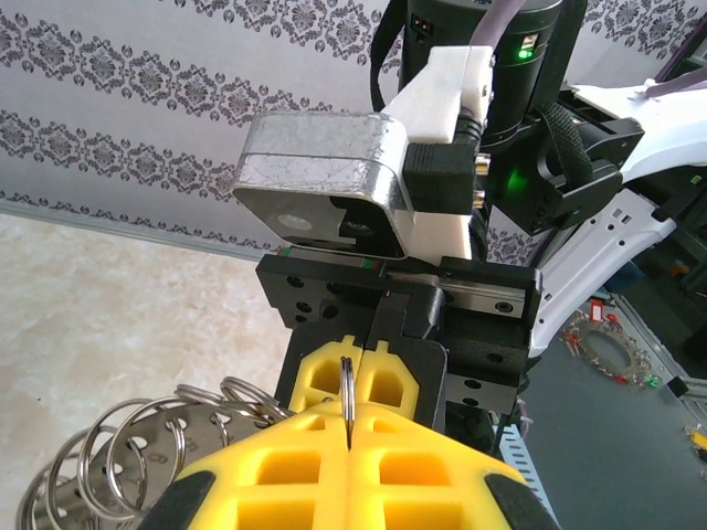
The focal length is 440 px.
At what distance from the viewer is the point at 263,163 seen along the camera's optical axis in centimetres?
10.5

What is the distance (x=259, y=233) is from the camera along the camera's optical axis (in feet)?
2.496

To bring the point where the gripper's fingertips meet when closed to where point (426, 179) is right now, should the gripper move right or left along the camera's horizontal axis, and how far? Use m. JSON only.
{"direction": "right", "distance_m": 0.018}

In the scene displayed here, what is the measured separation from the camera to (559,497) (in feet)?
1.737

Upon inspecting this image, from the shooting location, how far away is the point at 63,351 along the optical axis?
1.545 ft

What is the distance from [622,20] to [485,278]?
649 mm

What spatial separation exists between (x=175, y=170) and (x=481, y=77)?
649 mm

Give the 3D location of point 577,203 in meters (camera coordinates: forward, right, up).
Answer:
(0.219, 0.117, 0.033)

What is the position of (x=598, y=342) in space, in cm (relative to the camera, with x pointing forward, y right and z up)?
(81.0, 47.4, -13.9)

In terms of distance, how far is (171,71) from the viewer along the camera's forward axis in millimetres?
582

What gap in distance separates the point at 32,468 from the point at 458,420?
1.499ft

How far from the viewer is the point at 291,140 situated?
10.5cm

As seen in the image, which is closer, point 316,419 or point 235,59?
point 316,419

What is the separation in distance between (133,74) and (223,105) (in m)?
0.122

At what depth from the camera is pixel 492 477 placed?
0.063 metres

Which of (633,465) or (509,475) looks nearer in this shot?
(509,475)

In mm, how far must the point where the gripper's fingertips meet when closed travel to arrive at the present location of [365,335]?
52

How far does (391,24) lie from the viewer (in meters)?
0.193

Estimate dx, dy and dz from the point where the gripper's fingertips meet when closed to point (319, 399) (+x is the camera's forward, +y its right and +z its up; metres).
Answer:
(0.044, -0.009, -0.007)

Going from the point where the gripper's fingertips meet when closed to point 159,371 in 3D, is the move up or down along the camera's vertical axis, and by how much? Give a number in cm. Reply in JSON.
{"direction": "down", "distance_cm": 8.2}

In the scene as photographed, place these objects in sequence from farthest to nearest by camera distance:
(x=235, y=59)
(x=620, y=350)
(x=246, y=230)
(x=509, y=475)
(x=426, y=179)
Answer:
(x=620, y=350), (x=246, y=230), (x=235, y=59), (x=426, y=179), (x=509, y=475)

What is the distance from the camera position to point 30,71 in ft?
1.860

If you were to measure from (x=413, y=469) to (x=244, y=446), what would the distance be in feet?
0.094

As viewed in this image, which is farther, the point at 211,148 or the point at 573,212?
the point at 211,148

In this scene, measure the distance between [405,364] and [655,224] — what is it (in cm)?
38.0

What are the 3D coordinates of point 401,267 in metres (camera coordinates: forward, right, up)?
(0.159, 0.020, 0.000)

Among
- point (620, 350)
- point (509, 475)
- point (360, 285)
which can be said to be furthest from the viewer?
point (620, 350)
